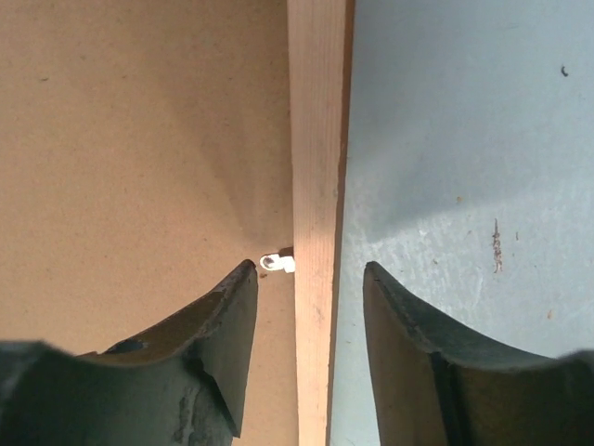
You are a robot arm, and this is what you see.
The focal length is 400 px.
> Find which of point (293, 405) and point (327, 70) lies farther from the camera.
Point (293, 405).
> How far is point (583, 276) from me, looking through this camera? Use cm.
14.3 centimetres.
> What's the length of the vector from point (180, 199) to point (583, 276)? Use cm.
15.6 centimetres.
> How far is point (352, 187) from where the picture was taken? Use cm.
14.5 centimetres.
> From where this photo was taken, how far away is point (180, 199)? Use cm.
15.9 centimetres.
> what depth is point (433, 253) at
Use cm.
15.3 centimetres.
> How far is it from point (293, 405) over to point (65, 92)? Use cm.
18.7 centimetres.
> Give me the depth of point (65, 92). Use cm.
14.5 centimetres.
